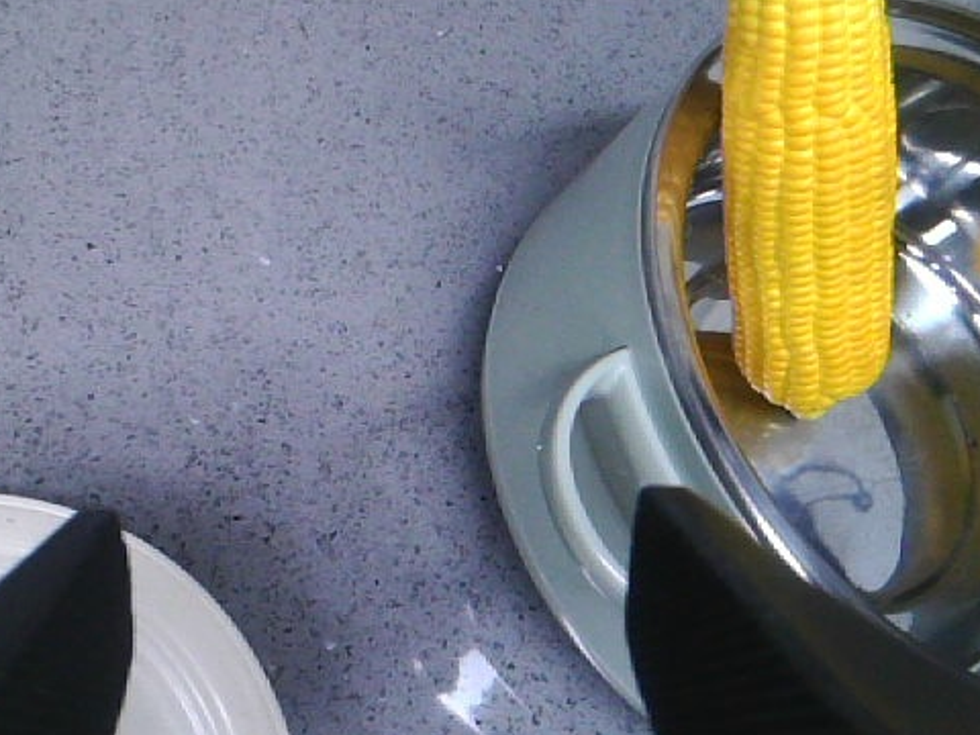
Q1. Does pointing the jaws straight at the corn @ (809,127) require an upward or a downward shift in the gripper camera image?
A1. Up

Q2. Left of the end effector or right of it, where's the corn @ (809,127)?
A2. Right

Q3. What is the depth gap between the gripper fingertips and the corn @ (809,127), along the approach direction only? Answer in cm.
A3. 17 centimetres

